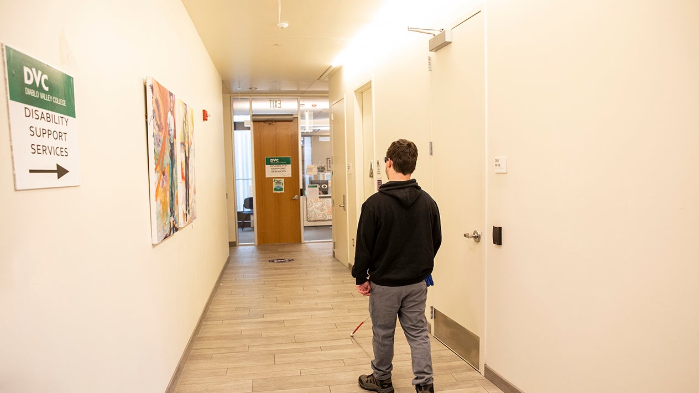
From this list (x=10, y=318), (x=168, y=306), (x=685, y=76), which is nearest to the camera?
(x=10, y=318)

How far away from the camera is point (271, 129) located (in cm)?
944

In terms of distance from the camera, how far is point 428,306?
402 cm

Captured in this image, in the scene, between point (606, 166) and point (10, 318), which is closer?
point (10, 318)

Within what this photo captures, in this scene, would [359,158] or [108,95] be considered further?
[359,158]

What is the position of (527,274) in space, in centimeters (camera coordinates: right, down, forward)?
(102, 45, 263)

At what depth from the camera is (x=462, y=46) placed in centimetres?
323

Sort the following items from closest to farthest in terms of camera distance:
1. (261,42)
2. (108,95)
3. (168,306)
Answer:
(108,95) < (168,306) < (261,42)

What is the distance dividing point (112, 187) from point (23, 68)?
2.51 feet

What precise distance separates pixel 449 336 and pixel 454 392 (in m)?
0.73

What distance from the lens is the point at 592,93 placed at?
211 cm

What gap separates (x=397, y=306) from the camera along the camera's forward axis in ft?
9.07

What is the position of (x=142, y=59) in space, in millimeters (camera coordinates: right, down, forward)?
(-1174, -777, 2609)

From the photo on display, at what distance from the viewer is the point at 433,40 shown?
3553 mm

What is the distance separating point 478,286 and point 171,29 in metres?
2.92

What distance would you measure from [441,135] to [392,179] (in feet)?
3.32

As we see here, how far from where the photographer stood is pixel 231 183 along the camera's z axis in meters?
9.21

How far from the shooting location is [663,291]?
181 centimetres

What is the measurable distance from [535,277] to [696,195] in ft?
3.35

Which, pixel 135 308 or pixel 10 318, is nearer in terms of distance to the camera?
pixel 10 318

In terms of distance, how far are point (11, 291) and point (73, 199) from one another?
46 cm

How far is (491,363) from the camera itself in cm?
304

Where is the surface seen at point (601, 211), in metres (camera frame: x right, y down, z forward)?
(1.14, 0.07, 2.08)
